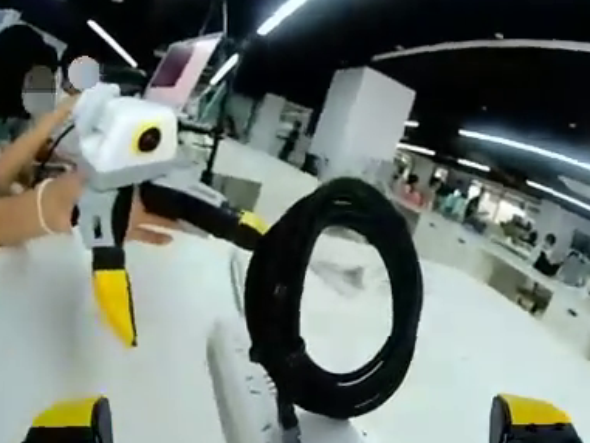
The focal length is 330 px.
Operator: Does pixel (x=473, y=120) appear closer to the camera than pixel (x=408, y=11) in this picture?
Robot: Nope
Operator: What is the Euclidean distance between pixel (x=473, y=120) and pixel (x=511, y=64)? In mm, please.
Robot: 1752 mm
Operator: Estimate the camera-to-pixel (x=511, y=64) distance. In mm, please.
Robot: 2848 mm
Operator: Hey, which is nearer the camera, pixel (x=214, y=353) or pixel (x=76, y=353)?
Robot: Pixel (x=76, y=353)
